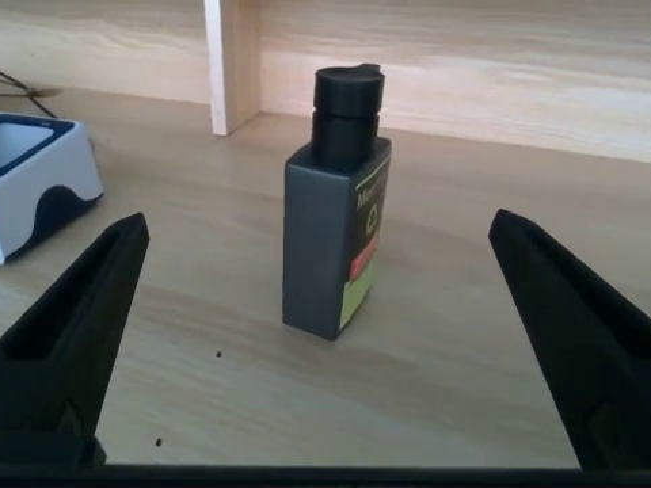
The range from the camera to point [194, 100] is 0.547 metres.
Point [77, 23] sits 0.548 metres from the camera.
Between point [335, 174] and point [581, 29], the greater distance from the camera belongs to point [581, 29].
The camera is separated from point [25, 285] by 0.262 metres.
